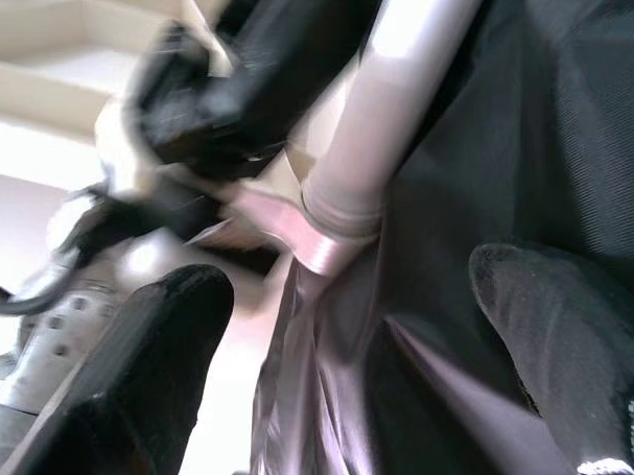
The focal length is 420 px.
1. From where this photo was taken, how far away is the point at [600, 440] (millimetres)?
62
2. what is distance of the point at [563, 408] to the camera
Measure in millimetres.
69
3. what depth is the point at [602, 392] at
Measure in millimetres.
61
4. Give me the depth of the point at [75, 348]. Measure in millimetres.
193
5. From the camera, how far is the point at [118, 403] (millimetres)?
58
